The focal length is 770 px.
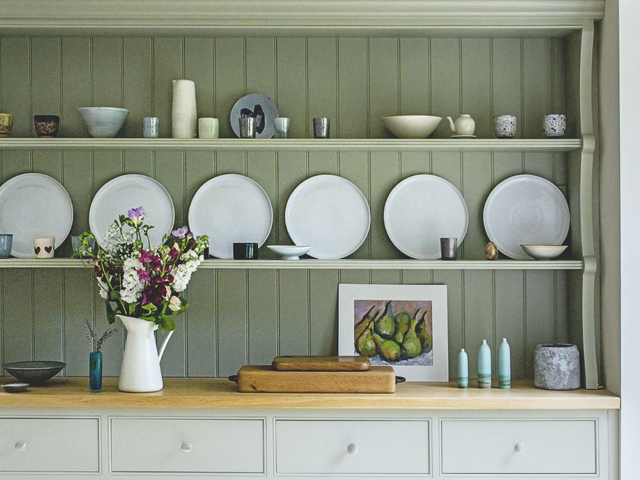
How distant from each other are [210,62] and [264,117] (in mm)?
304

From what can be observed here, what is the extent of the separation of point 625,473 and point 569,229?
90 cm

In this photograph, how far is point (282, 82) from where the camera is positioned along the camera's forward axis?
2959 millimetres

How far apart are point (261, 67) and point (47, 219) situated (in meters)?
1.01

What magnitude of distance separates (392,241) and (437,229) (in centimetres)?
18

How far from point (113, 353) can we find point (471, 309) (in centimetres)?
139

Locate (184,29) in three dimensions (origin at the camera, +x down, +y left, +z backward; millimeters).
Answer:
(-760, 489, -2754)

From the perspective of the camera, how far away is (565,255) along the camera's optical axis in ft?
9.68

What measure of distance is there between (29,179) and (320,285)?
46.9 inches

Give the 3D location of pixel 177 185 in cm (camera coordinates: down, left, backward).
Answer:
(-21, 55, -295)

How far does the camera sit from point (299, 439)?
254 cm

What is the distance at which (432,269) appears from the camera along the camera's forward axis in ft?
9.69

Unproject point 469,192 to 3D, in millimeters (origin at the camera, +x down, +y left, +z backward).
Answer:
(-184, -577, -2971)

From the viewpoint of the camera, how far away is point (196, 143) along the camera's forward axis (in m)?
2.73

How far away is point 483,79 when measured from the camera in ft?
9.75

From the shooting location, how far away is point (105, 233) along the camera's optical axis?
288 cm

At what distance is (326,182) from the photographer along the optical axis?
295 cm

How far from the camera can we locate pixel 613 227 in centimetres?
263
